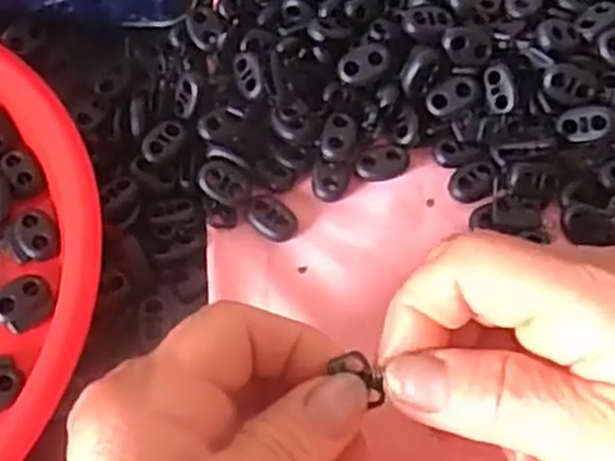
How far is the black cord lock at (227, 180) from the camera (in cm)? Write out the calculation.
Edges: (199, 169), (249, 196)
Physical size ≈ 2.1 cm
Size in pixels = √((249 - 199)² + (196 - 169)²) = 57 px
Focal length ≈ 810 px
Depth = focal length × physical size / size in pixels = 810 × 2.1 / 57 = 29.8 cm
